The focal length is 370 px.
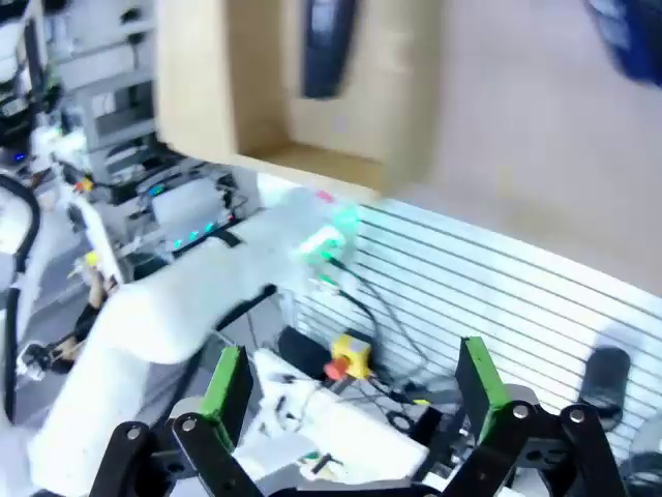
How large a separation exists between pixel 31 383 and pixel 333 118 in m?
4.223

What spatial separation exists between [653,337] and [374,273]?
46.5 centimetres

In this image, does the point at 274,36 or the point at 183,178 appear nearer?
the point at 274,36

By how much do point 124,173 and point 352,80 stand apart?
2315 mm

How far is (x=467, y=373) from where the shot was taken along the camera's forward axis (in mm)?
120

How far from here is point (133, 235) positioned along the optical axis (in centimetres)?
196.6

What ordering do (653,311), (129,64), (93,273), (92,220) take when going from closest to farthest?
1. (653,311)
2. (92,220)
3. (93,273)
4. (129,64)

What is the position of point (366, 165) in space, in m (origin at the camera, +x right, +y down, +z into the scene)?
(0.034, -0.088, 0.353)

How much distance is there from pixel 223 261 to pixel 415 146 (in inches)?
13.14

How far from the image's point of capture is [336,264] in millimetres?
652

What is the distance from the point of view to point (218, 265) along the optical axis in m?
0.519

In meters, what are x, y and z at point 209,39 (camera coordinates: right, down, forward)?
(-0.121, -0.217, 0.320)

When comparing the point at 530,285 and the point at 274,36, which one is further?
the point at 530,285

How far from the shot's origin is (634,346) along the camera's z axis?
383 millimetres

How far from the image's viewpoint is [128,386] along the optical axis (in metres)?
0.426

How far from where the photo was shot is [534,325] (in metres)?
0.486

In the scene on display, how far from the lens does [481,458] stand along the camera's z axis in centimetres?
7.6

